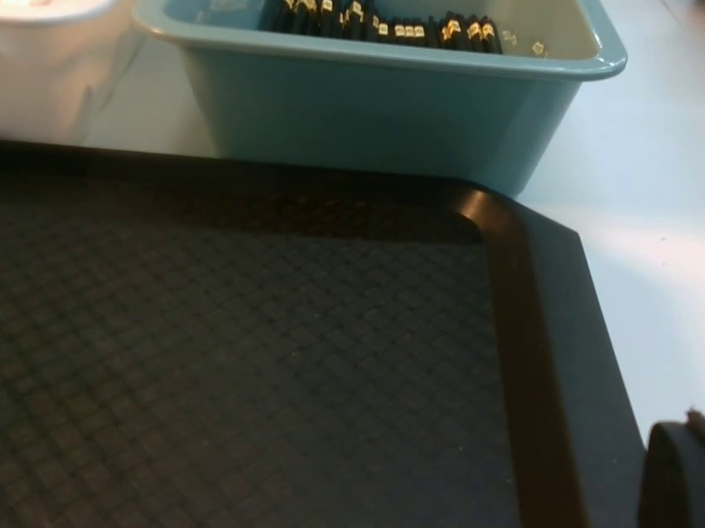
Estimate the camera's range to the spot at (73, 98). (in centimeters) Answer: Roughly 41.3 cm.
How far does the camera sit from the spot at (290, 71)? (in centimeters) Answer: Estimated at 35.6 cm.
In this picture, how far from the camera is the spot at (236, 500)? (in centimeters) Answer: Depth: 26.4 cm.
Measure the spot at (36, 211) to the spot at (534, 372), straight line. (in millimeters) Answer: Around 254 mm.
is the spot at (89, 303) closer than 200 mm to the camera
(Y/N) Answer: N.
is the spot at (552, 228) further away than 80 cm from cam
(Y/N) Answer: N.
